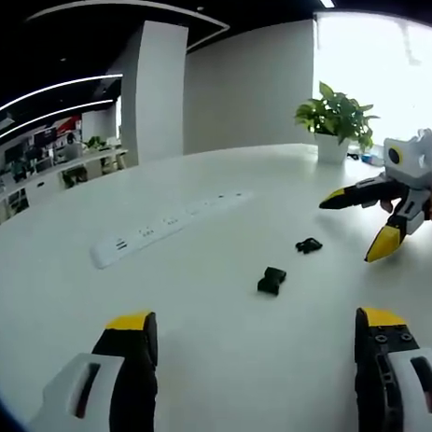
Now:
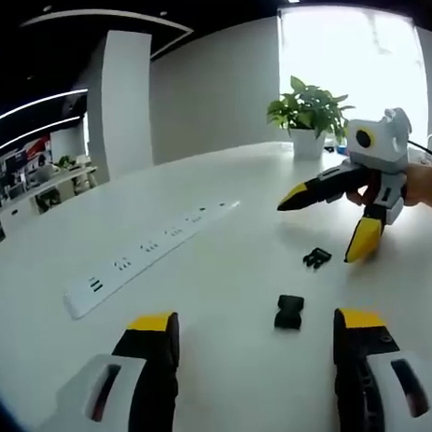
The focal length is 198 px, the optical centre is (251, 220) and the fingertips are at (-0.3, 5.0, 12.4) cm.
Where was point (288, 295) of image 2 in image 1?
[276, 269]
